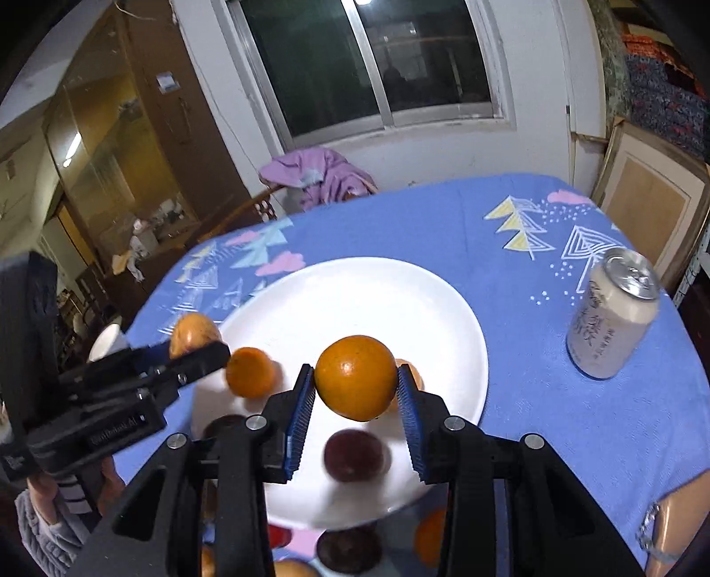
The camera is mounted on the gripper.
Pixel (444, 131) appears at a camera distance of 974 millimetres.
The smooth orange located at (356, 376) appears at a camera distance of 107 millimetres.
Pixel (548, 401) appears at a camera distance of 160 millimetres.
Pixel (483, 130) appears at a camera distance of 922 millimetres.
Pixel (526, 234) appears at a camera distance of 288 millimetres.
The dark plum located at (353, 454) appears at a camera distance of 142 millimetres.
